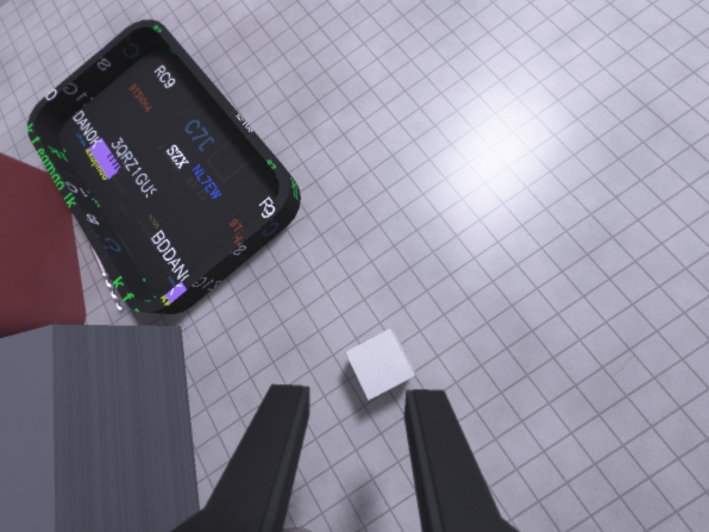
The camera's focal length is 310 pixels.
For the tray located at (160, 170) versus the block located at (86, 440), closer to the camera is the block.
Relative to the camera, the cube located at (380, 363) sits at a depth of 146 mm.
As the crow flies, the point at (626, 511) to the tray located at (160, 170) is 327 mm.
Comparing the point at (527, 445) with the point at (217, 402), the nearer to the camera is the point at (527, 445).
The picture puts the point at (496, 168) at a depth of 180 mm.
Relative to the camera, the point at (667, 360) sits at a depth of 145 mm.
